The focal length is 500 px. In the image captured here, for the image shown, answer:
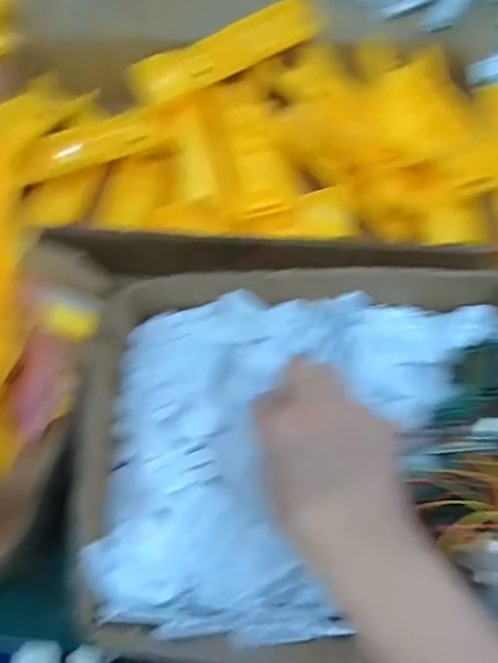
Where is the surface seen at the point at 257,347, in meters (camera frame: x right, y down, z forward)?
(0.006, 0.011, 0.356)

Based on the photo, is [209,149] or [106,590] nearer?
[106,590]

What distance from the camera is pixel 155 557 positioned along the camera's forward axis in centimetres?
32.0

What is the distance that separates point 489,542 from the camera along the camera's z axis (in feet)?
0.86

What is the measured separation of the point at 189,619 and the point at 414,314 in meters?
0.25

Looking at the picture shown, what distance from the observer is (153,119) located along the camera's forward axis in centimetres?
44.4

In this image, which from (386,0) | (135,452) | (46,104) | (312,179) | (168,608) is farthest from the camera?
(386,0)

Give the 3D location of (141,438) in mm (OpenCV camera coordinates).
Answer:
(-74, 73, 345)

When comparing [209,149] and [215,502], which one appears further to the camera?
[209,149]

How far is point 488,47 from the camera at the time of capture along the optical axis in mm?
534

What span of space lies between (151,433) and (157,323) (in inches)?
3.27

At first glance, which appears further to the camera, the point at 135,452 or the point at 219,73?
the point at 219,73

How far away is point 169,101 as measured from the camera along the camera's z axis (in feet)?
1.46

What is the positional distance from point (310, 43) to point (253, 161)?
128mm

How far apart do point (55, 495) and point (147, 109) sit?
0.33 metres

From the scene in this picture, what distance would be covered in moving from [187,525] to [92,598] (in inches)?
2.92

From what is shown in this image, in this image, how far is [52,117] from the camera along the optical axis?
0.46 meters

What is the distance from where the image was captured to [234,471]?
32.6cm

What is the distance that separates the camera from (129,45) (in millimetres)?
540

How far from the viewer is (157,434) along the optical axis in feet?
1.11

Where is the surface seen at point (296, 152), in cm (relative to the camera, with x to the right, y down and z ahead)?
(4.0, -15.1, 42.3)

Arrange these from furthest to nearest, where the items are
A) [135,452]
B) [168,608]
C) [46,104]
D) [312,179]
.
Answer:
1. [46,104]
2. [312,179]
3. [135,452]
4. [168,608]

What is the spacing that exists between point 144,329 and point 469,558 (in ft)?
0.84
